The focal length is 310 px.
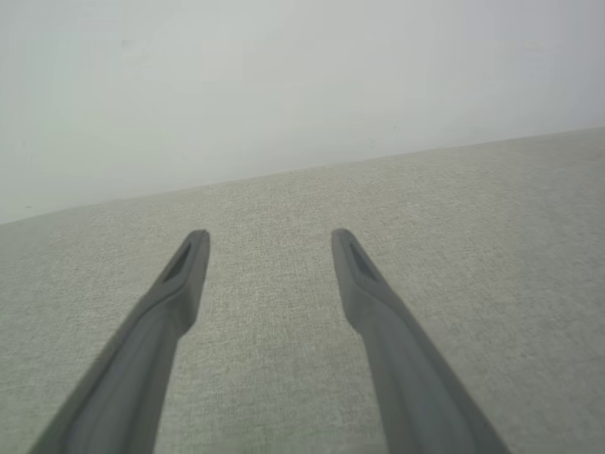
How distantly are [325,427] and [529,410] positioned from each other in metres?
0.088

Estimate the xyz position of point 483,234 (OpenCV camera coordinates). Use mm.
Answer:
(130, 5, 227)

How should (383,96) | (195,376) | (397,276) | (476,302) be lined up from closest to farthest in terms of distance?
(195,376), (476,302), (397,276), (383,96)

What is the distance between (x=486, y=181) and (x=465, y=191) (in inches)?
1.20

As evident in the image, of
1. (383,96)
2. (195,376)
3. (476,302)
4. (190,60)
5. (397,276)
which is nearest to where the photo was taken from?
(195,376)

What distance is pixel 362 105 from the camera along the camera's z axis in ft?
1.706

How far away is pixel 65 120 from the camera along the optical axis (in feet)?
1.498

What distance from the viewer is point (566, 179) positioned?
0.281 metres

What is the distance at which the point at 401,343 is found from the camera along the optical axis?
0.066 metres

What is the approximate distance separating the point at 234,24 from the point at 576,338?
0.498m

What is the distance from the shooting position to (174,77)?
45.0 centimetres

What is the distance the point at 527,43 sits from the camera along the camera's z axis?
1.653 feet

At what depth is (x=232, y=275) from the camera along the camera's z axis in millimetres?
216

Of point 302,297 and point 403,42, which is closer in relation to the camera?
point 302,297

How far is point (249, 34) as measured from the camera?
0.435 metres

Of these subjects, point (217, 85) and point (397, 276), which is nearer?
point (397, 276)

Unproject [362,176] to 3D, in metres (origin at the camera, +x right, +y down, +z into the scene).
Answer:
(0.064, -0.054, 0.333)

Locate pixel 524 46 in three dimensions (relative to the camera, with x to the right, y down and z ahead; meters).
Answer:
(0.369, -0.300, 0.507)

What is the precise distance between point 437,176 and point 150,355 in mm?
305

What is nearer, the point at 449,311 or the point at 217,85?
the point at 449,311

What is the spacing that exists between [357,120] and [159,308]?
0.515m

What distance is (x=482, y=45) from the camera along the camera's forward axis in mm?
496

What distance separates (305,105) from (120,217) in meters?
0.335
